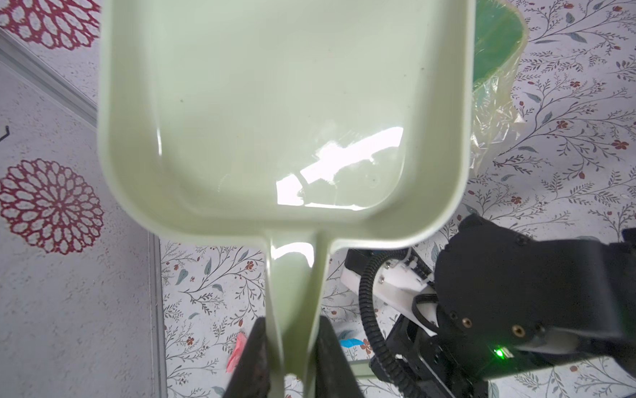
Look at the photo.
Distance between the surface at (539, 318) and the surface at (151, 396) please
62 centimetres.
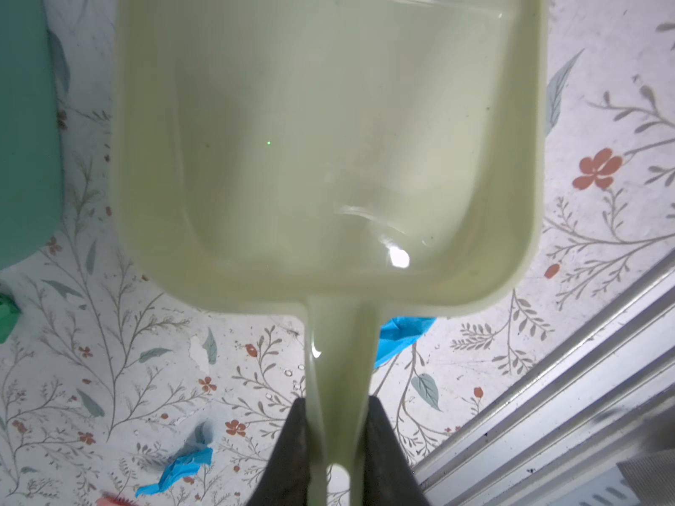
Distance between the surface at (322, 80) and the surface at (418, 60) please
4 centimetres.
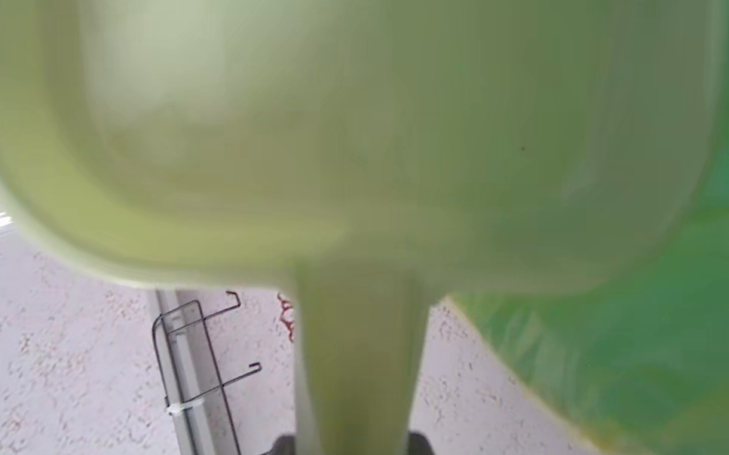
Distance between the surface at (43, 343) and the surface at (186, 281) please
57 centimetres.
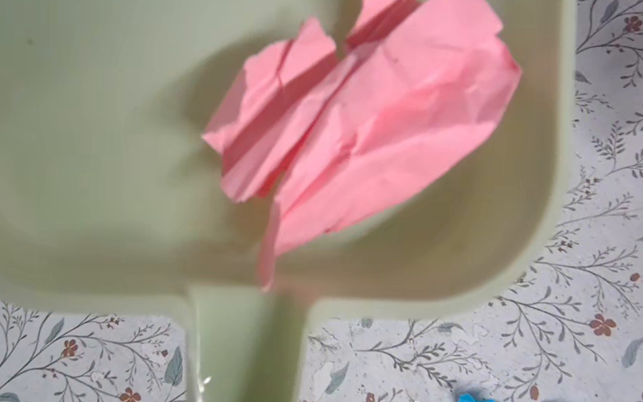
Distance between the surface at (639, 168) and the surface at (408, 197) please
44 centimetres.
